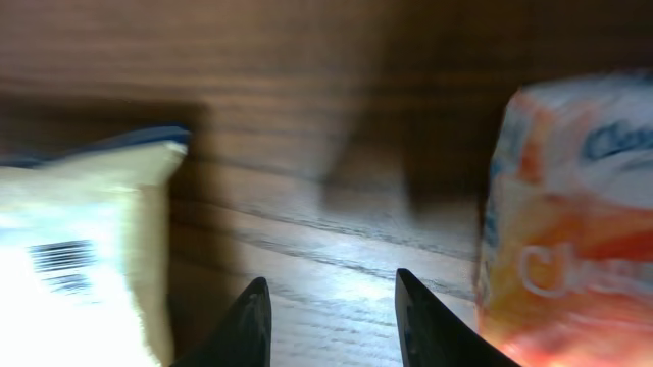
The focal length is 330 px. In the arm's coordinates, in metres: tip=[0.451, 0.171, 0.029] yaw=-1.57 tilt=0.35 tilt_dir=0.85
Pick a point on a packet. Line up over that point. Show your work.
Packet: pixel (85, 202)
Where the gripper would land: (345, 259)
Offset right in the image ≈ -0.074 m
Offset up in the image ≈ 0.026 m
Image right, in the arm's axes = (cos(yaw), sin(yaw)) = (cos(-1.57), sin(-1.57)) = (0.001, -1.000)
Image up, in the arm's axes = (-sin(yaw), cos(yaw)) = (1.000, 0.001)
Move = offset right × image right + offset up × image up = -0.074 × (0.001, -1.000) + 0.026 × (1.000, 0.001) = (0.026, 0.074) m
New position = tip + move = (0.451, 0.171) + (0.026, 0.074) = (0.477, 0.245) m
Distance to move = √(0.026² + 0.074²) = 0.078 m
Lined up before the move (within 0.02 m)? 0.078 ≥ 0.02, so no
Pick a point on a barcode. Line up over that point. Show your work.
Barcode: pixel (62, 259)
Where the gripper would land: (345, 259)
Offset right in the image ≈ -0.078 m
Offset up in the image ≈ 0.010 m
Image right, in the arm's axes = (cos(yaw), sin(yaw)) = (cos(-1.57), sin(-1.57)) = (0.001, -1.000)
Image up, in the arm's axes = (-sin(yaw), cos(yaw)) = (1.000, 0.001)
Move = offset right × image right + offset up × image up = -0.078 × (0.001, -1.000) + 0.010 × (1.000, 0.001) = (0.010, 0.078) m
New position = tip + move = (0.451, 0.171) + (0.010, 0.078) = (0.461, 0.249) m
Distance to move = √(0.010² + 0.078²) = 0.079 m
Lined up before the move (within 0.02 m)? 0.079 ≥ 0.02, so no
